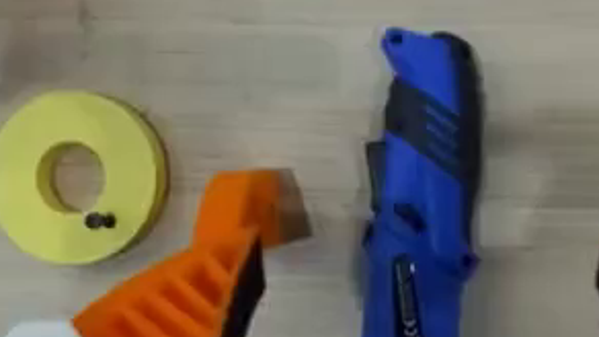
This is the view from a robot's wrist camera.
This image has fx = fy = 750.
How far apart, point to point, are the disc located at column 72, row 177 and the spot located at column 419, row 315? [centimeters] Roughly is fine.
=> 20
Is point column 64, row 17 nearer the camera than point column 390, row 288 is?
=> No.
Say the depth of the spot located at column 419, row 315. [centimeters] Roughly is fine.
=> 34
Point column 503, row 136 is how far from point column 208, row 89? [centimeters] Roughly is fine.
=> 16
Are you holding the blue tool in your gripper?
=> No, the blue tool is lying on the surface, clear of the gripper.
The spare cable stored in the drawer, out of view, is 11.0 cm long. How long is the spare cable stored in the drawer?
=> 11.0 cm
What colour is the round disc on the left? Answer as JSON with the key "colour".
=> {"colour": "yellow"}
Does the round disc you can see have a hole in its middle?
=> Yes, it does.
